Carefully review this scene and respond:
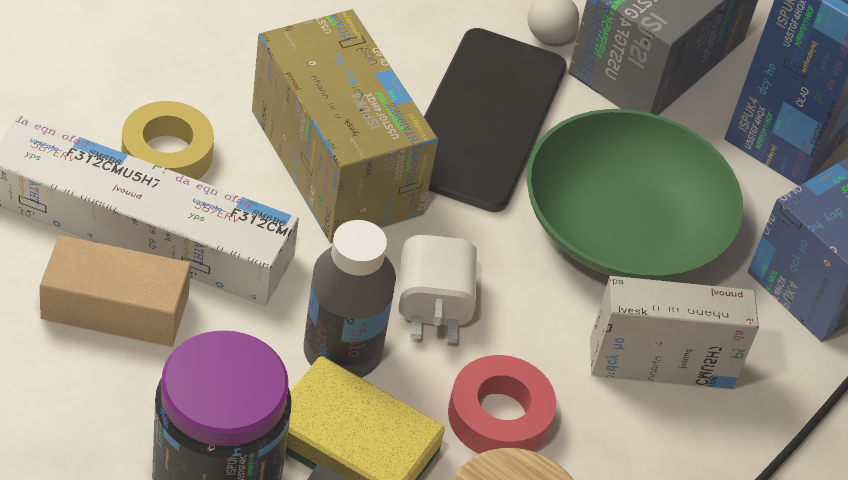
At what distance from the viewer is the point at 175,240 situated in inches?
46.24

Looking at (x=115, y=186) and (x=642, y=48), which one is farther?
(x=642, y=48)

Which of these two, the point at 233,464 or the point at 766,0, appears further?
the point at 766,0

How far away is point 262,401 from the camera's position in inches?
40.23

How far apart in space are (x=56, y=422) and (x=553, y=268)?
0.327 m

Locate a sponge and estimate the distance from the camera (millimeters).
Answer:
(358,427), 1111 millimeters

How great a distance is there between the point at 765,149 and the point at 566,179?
0.141 meters

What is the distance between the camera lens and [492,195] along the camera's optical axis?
1.260m

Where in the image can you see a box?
(114, 290)

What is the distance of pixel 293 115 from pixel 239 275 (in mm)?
112

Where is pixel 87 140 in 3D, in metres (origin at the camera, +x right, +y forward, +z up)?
(-0.208, 1.208, 0.061)

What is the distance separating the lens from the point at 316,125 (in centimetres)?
119.1

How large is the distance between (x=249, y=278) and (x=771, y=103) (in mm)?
367

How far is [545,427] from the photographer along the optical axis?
3.724 feet

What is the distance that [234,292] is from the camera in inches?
46.88

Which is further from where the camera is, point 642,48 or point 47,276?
point 642,48

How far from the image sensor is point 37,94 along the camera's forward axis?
1277 mm

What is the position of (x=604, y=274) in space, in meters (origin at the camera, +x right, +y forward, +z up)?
(0.114, 1.240, -0.022)

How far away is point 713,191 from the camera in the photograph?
1271 millimetres
